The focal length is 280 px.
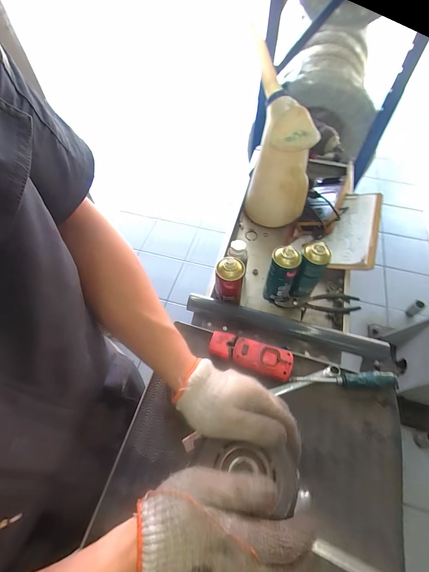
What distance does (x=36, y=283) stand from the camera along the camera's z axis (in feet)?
0.63

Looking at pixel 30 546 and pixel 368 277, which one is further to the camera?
pixel 368 277

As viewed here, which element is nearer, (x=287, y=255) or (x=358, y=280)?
(x=287, y=255)

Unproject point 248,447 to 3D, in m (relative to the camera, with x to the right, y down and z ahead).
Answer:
(0.038, 0.180, 0.311)

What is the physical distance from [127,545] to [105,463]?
0.23 metres

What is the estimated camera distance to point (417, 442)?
1205mm

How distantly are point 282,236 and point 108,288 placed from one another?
66.4cm

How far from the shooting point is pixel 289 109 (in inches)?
26.02

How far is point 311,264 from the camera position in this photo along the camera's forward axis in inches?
24.72

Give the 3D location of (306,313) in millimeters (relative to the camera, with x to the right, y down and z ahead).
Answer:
(244, 73, 740)

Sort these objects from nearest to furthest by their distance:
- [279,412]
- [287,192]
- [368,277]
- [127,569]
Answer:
[127,569], [279,412], [287,192], [368,277]

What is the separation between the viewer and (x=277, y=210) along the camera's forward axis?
2.767ft

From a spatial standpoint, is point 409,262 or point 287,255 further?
point 409,262

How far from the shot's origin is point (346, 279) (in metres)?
0.74

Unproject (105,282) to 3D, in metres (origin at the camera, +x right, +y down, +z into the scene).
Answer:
(-0.120, -0.003, 0.308)

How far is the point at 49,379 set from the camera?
228mm

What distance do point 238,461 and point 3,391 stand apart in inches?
9.49

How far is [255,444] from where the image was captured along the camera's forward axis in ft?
1.02

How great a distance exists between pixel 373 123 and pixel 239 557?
159.0cm

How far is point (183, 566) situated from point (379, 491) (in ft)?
1.17

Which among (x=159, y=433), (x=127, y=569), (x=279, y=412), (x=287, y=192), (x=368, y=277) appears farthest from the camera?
(x=368, y=277)

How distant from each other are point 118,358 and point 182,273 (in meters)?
1.30

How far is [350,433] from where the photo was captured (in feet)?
1.58
